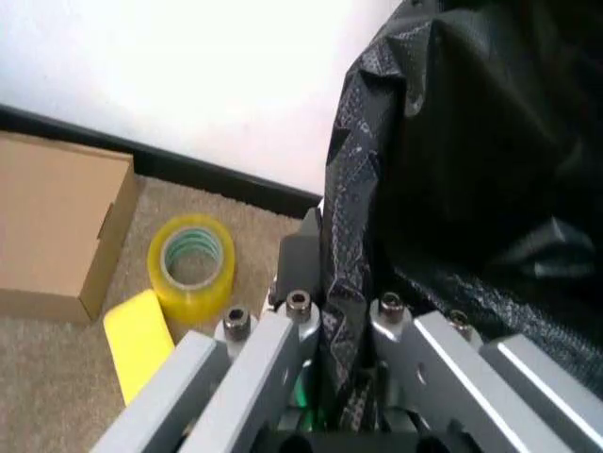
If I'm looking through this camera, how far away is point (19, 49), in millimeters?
424 millimeters

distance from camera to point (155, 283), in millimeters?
414 millimeters

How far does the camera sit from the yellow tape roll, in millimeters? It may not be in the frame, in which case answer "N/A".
477 millimeters

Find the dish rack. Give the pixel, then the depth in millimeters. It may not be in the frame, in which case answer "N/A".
N/A

